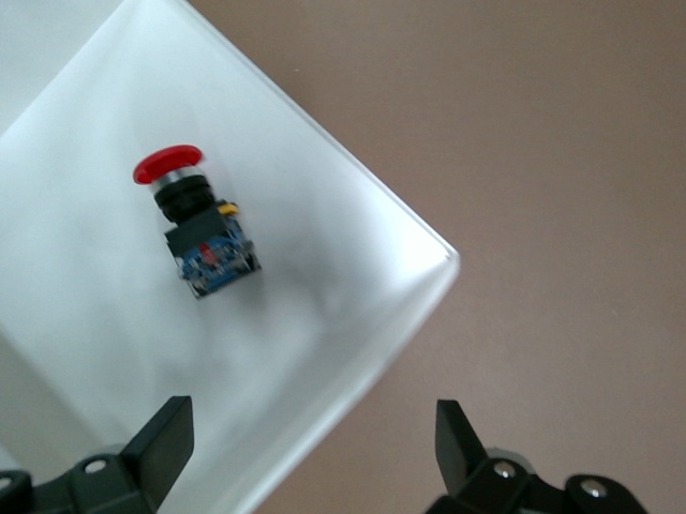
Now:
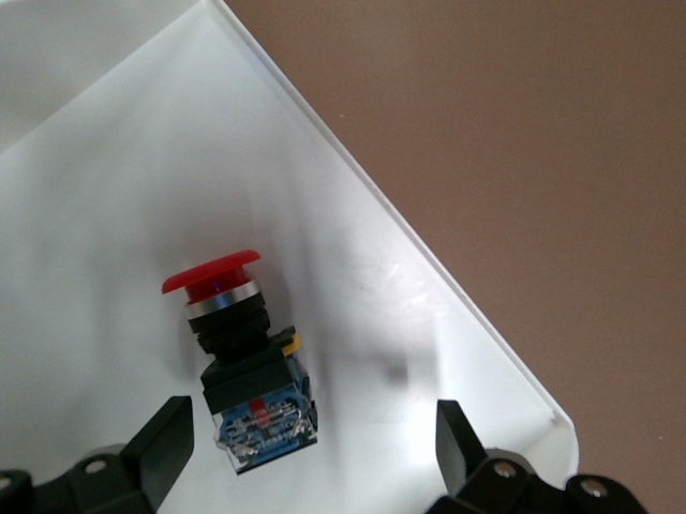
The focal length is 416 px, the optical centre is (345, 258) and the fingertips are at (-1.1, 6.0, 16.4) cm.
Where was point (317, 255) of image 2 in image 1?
[251, 153]
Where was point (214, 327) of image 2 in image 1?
[168, 195]
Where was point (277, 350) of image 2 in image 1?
[214, 209]
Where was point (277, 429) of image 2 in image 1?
[220, 264]
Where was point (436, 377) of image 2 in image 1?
[349, 228]
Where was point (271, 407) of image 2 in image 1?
[214, 249]
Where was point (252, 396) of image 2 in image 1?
[200, 242]
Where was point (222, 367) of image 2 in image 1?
[177, 224]
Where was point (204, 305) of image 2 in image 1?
[159, 182]
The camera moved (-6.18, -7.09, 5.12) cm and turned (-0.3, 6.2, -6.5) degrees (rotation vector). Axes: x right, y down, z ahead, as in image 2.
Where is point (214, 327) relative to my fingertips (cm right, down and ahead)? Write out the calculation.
Match in image 1: (168, 195)
Lens distortion: small
With the camera's turn undone = (168, 195) rotated by (0.3, -6.2, 6.5) degrees = (121, 166)
Disparity in y = 166 − 327 = -161 px
Pixels from centre = 166 − 258 = -92 px
Depth = (focal length × move down − pixels from centre × move ahead) ÷ disparity = (416 × (-7.09) − (-92) × 5.12) ÷ (-161) = (-2949.44 − (-471.04)) ÷ (-161) = -2478.4 ÷ (-161) = 15.4 cm
Right of the camera = (x − centre x) × depth ÷ focal length = (214 − 345) × 15.4 ÷ 416 = -4.8 cm
Down from the camera = (y − centre y) × depth ÷ focal length = (327 − 258) × 15.4 ÷ 416 = 2.6 cm
From the fingertips = (right, down, depth) − fingertips = (-4.8, 2.6, 15.4) − (-1.1, 6.0, 16.4) = (-3.7, -3.4, -1.0) cm
Between the fingers? no
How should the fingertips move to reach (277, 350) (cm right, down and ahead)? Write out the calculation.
Match in image 1: (214, 209)
Lens distortion: small
With the camera's turn undone = (214, 209) rotated by (0.3, -6.2, 6.5) degrees = (169, 187)
Disparity in y = 187 − 350 = -163 px
Pixels from centre = 187 − 258 = -71 px
Depth = (focal length × move down − pixels from centre × move ahead) ÷ disparity = (416 × (-7.09) − (-71) × 5.12) ÷ (-163) = (-2949.44 − (-363.52)) ÷ (-163) = -2585.92 ÷ (-163) = 15.9 cm
Right of the camera = (x − centre x) × depth ÷ focal length = (277 − 345) × 15.9 ÷ 416 = -2.6 cm
Down from the camera = (y − centre y) × depth ÷ focal length = (350 − 258) × 15.9 ÷ 416 = 3.5 cm
From the fingertips = (right, down, depth) − fingertips = (-2.6, 3.5, 15.9) − (-1.1, 6.0, 16.4) = (-1.5, -2.5, -0.5) cm
Between the fingers? no
